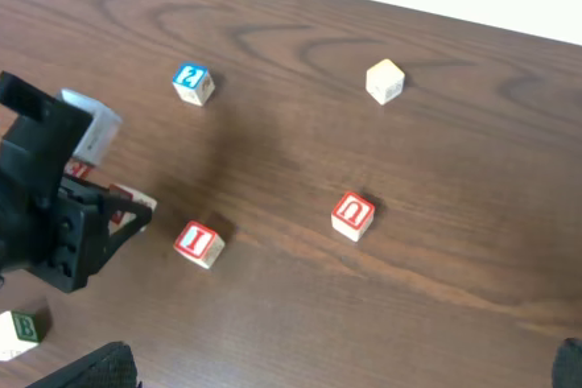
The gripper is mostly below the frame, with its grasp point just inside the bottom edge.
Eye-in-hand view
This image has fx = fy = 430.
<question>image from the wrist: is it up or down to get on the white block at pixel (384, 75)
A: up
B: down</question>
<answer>A</answer>
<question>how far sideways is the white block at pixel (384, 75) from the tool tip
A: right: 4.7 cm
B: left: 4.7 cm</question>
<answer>A</answer>
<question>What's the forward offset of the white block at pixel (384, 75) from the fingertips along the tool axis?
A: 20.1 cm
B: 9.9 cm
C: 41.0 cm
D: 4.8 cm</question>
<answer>C</answer>
